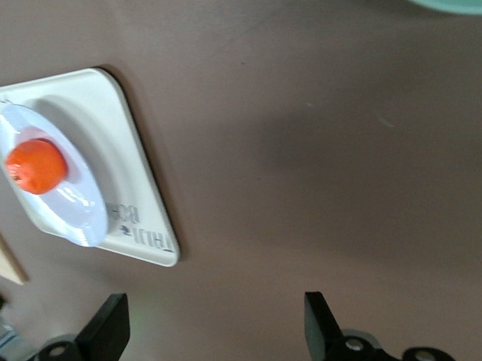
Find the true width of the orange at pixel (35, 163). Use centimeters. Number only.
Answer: 7.3
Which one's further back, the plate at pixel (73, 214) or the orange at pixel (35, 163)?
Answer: plate
